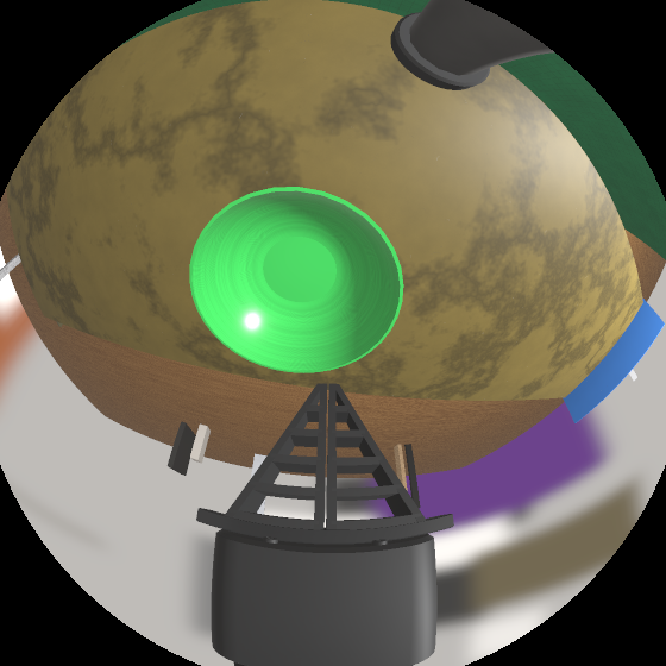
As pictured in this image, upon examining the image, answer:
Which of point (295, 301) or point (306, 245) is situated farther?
point (295, 301)

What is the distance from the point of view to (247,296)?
23.2 centimetres

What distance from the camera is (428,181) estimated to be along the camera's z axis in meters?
0.160

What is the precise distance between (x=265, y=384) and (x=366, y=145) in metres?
1.540

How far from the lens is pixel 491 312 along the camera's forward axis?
0.856ft

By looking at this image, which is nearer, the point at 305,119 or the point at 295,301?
the point at 305,119

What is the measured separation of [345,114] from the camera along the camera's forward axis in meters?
0.122

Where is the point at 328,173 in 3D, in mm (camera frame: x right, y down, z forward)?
(-4, -140, 161)

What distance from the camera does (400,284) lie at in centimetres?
16.9

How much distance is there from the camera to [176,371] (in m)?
1.449

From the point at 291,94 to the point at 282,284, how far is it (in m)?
0.197

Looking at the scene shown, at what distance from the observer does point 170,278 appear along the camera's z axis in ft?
0.745

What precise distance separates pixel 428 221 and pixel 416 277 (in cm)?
6.6

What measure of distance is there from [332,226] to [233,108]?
0.501ft

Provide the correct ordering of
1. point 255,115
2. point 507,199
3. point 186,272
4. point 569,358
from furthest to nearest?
point 569,358, point 186,272, point 507,199, point 255,115

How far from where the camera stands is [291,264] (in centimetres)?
22.0

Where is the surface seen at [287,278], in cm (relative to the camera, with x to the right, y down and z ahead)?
(-4.9, -5.8, 23.1)
